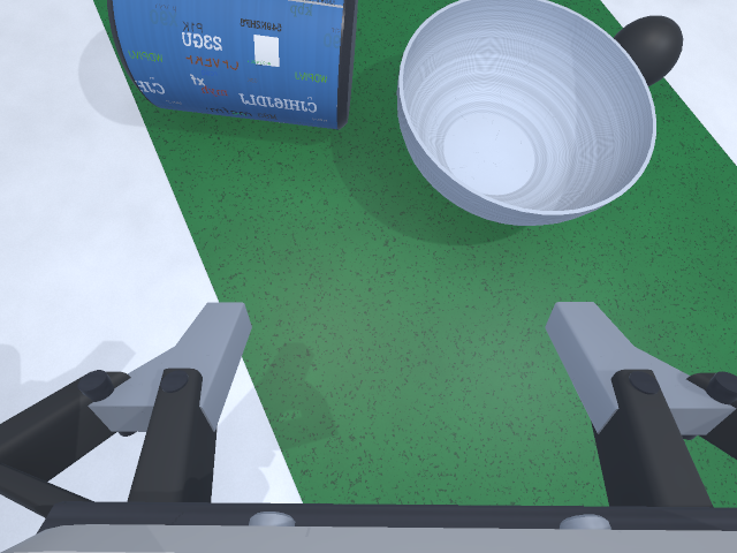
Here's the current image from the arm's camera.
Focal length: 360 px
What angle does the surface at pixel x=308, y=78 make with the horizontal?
64°

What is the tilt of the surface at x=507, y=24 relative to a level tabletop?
74°

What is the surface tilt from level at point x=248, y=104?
87°

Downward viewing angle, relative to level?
73°

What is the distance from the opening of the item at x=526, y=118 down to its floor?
50 millimetres

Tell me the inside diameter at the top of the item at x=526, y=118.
131 millimetres

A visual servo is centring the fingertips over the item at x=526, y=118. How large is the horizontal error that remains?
148 millimetres

